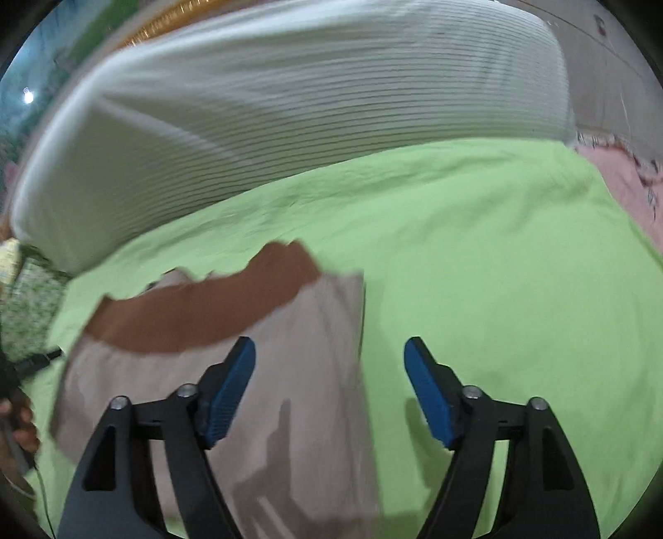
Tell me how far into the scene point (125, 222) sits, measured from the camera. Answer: About 350mm.
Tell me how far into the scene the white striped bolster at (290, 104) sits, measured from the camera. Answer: About 267mm.
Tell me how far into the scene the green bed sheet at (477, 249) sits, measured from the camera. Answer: About 228mm.
